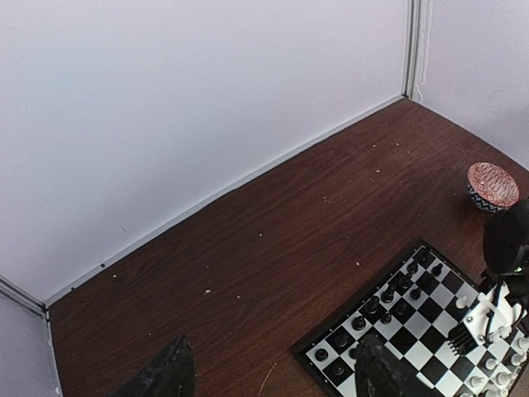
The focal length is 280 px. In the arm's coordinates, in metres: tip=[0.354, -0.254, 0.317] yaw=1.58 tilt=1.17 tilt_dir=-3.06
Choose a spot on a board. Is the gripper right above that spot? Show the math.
Board: at (416, 335)
Spot straight below the gripper: below the image
Gap right in the image ≈ 0.156 m
Gap up in the image ≈ 0.067 m
Image right, in the arm's axes = (cos(yaw), sin(yaw)) = (cos(1.58), sin(1.58)) = (-0.009, 1.000)
Image up, in the arm's axes = (-sin(yaw), cos(yaw)) = (-1.000, -0.009)
Move = gap right × image right + gap up × image up = 0.156 × (-0.009, 1.000) + 0.067 × (-1.000, -0.009) = (-0.068, 0.155) m
New position = tip + move = (0.354, -0.254) + (-0.068, 0.155) = (0.286, -0.099) m
Distance to move = √((-0.068)² + 0.155²) = 0.169 m
Lined up (within 0.02 m)? 0.169 ≥ 0.02, so no
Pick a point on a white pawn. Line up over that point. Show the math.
White pawn: at (476, 380)
Spot straight below the gripper: below the image
Gap right in the image ≈ 0.236 m
Gap up in the image ≈ -0.021 m, ignoring height (the point only appears above the landing spot because of the viewpoint)
Image right, in the arm's axes = (cos(yaw), sin(yaw)) = (cos(1.58), sin(1.58)) = (-0.009, 1.000)
Image up, in the arm's axes = (-sin(yaw), cos(yaw)) = (-1.000, -0.009)
Move = gap right × image right + gap up × image up = 0.236 × (-0.009, 1.000) + (-0.021) × (-1.000, -0.009) = (0.019, 0.236) m
New position = tip + move = (0.354, -0.254) + (0.019, 0.236) = (0.373, -0.018) m
Distance to move = √(0.019² + 0.236²) = 0.237 m
Lined up before moving (within 0.02 m)? 0.237 ≥ 0.02, so no
